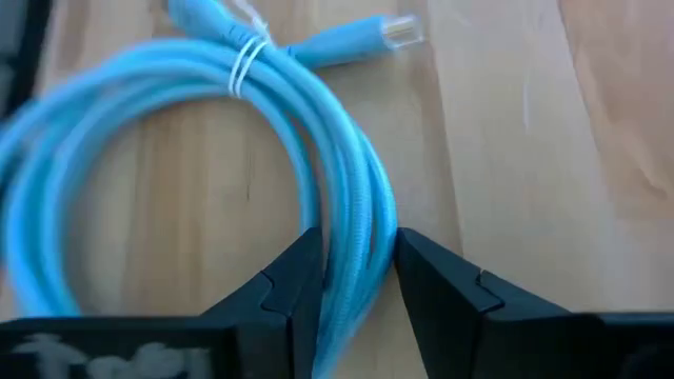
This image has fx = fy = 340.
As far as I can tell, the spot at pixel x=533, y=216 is 4 in from the camera.
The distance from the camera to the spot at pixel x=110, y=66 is 5 in.
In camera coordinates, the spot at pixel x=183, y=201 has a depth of 5 in.
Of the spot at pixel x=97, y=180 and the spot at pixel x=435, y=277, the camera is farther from the spot at pixel x=97, y=180.
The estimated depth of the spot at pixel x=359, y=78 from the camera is 5 in.
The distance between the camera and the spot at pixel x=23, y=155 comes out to 5 in.
